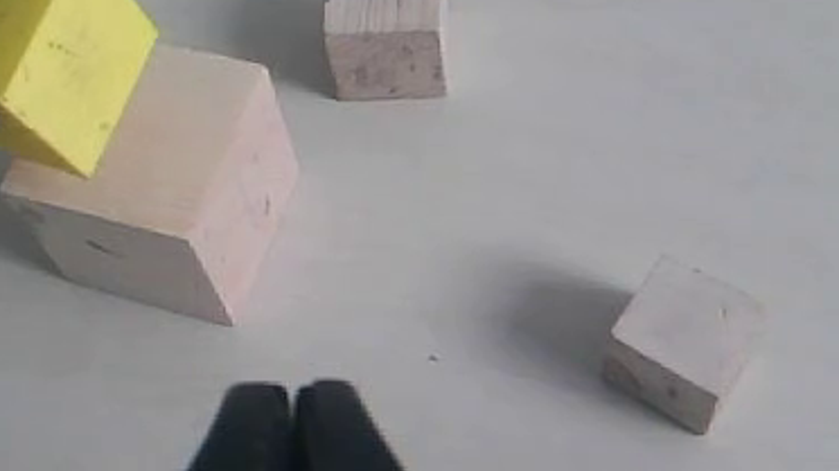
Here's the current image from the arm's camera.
<question>Swiping on a touchscreen showing this image from the smallest cube at (691, 330) straight over to the large cube at (170, 228), would the swipe go right or left?</question>
<answer>left</answer>
<question>Drawing a vertical line through the large cube at (170, 228), how many of the yellow cube at (19, 19) and the large cube at (170, 228) lie strictly to its right in the picture: none or one?</question>
<answer>none</answer>
<question>If you flipped this picture across its horizontal axis, on which side of the smallest cube at (691, 330) would the yellow cube at (19, 19) be: left or right?</question>
<answer>left</answer>
